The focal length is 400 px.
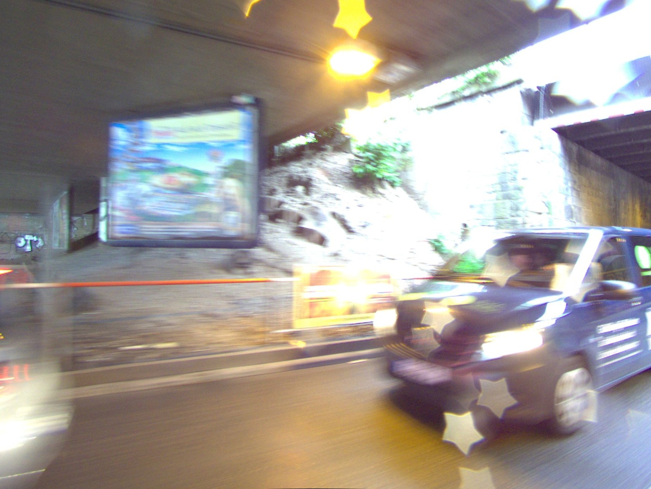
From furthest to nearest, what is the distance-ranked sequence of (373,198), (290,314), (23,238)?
(23,238), (373,198), (290,314)

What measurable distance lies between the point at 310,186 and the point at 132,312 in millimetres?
7083

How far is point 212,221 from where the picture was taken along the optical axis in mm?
8236

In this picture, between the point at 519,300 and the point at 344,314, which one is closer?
the point at 519,300

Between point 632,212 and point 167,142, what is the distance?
16.9 m

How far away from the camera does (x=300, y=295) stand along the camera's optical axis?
18.9 feet

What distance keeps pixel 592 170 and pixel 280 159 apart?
1110 cm

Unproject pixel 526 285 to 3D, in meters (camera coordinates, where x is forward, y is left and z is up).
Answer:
(3.72, -1.85, -0.36)

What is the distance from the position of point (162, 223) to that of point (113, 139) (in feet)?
7.58

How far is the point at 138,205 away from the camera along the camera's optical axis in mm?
8845

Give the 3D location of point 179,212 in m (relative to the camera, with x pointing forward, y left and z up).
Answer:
(8.49, 3.11, 0.65)

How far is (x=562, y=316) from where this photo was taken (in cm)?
346

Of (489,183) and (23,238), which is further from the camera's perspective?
(23,238)

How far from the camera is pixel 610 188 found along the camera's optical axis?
13.8 m

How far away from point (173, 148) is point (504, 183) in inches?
325

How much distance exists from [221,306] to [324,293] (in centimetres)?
197

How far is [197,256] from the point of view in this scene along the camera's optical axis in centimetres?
875

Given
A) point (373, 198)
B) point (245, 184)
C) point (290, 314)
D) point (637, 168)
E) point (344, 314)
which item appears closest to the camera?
point (344, 314)

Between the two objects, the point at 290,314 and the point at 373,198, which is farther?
the point at 373,198

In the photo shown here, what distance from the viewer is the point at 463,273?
460 cm

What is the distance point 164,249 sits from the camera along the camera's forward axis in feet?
31.4

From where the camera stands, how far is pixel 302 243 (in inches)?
370

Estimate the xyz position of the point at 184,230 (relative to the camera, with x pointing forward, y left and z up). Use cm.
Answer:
(847, 301, 28)
